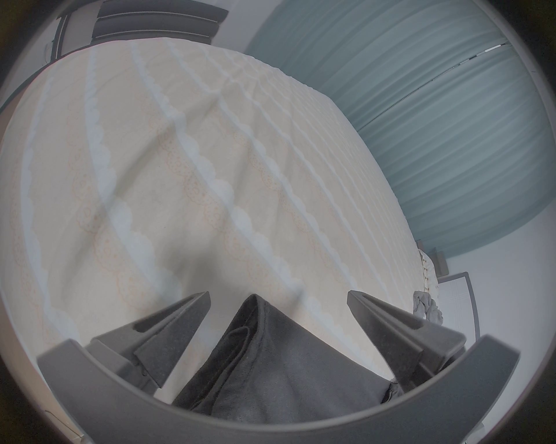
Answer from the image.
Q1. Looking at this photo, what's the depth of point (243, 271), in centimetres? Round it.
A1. Roughly 11 cm.

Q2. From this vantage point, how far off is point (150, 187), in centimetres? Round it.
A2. Roughly 9 cm.

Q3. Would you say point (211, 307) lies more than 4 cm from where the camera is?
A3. Yes.

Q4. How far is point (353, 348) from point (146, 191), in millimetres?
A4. Roughly 290 mm.

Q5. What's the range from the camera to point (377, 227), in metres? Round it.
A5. Roughly 0.35 m.

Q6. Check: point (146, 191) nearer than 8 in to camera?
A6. Yes.

